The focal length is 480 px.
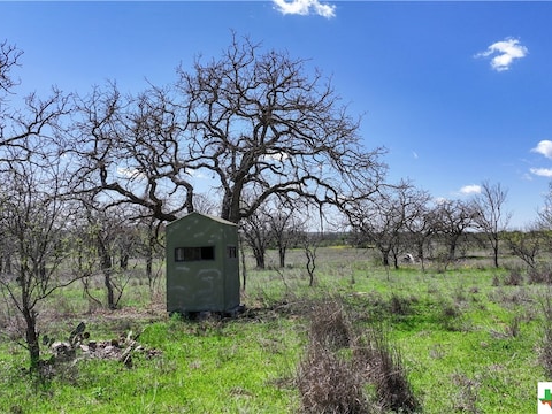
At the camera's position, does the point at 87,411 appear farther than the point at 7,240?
No

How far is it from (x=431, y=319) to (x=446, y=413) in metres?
5.94

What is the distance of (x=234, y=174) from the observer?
1460 cm

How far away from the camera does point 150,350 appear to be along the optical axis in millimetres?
7706

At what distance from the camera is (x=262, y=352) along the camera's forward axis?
7638mm

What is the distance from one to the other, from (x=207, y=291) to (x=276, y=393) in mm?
6240

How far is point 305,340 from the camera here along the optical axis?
807cm

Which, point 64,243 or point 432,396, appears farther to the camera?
point 64,243

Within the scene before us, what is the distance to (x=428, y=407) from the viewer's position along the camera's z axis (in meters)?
4.94

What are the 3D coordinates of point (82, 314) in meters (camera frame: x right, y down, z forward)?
(-4.97, 2.76, 12.11)

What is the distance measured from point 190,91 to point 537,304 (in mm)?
11176

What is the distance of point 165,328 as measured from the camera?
31.9ft

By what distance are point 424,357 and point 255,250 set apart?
25.5 meters

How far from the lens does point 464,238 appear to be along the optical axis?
44512 mm

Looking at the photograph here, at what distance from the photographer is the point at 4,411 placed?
199 inches

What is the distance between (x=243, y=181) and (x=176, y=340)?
23.5 ft

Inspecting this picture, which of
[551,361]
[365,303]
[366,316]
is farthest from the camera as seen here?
[365,303]

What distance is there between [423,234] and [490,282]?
65.0 feet

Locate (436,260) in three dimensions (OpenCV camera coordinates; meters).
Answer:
(11.40, 3.80, 34.29)

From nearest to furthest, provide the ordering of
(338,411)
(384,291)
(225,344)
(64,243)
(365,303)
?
(338,411)
(64,243)
(225,344)
(365,303)
(384,291)

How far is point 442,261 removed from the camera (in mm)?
31679

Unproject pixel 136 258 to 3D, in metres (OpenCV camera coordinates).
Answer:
(-5.38, 1.97, 18.22)

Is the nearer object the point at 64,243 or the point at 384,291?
the point at 64,243
